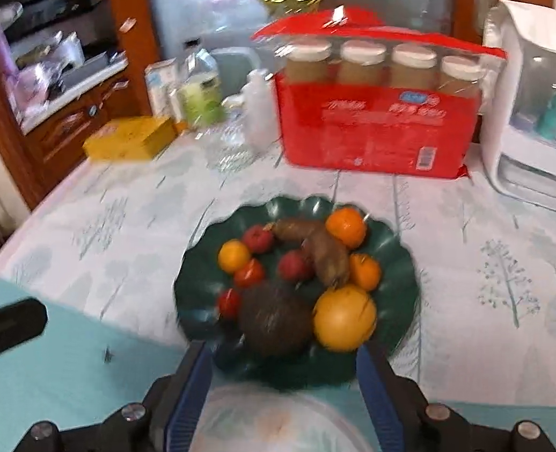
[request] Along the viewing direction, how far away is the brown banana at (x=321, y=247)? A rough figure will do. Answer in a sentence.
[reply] From where the picture was taken, the brown banana at (x=321, y=247) is about 29 cm away.
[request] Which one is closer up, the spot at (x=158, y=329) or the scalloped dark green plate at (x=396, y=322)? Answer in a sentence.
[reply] Of the spot at (x=158, y=329) and the scalloped dark green plate at (x=396, y=322), the one in front from the camera's view is the scalloped dark green plate at (x=396, y=322).
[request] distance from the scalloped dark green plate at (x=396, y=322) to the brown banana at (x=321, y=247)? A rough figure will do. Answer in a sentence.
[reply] In the real scene, the scalloped dark green plate at (x=396, y=322) and the brown banana at (x=321, y=247) are separated by 10 cm, point to point.
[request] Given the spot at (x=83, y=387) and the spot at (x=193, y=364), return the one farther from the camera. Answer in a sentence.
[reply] Between the spot at (x=83, y=387) and the spot at (x=193, y=364), the object deeper in the scene is the spot at (x=83, y=387).
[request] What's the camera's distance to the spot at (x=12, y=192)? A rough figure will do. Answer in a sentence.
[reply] From where the picture was taken, the spot at (x=12, y=192) is about 110 cm away.
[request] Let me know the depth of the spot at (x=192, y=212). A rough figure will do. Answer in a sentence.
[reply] From the viewpoint of this photo, the spot at (x=192, y=212) is 45 cm away.
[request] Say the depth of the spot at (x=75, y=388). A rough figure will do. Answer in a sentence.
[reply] Measured from the camera, the spot at (x=75, y=388) is 26 cm away.
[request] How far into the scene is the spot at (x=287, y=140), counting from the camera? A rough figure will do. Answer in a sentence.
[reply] In camera coordinates, the spot at (x=287, y=140) has a depth of 48 cm.
